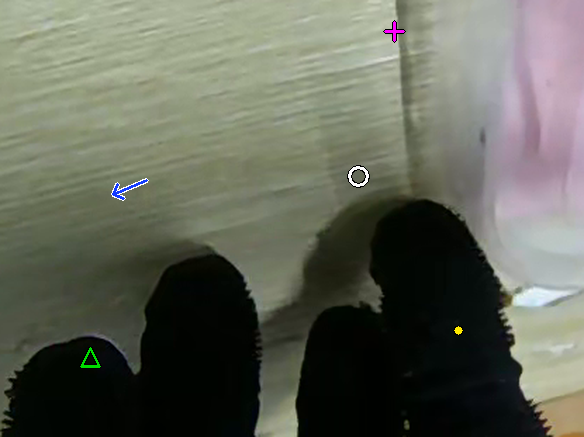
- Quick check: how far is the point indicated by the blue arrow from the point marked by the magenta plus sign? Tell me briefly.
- Approximately 4.8 cm.
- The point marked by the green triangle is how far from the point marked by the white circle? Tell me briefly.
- About 4.8 cm.
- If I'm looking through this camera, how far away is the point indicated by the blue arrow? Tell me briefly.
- Approximately 12.1 cm.
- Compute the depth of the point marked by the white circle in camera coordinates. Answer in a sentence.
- I'd estimate 12.4 cm.
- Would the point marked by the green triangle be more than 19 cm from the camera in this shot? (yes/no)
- No
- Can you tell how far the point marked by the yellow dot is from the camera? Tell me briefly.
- Approximately 10.7 cm.
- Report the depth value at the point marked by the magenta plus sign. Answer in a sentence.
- That's 10.7 cm.
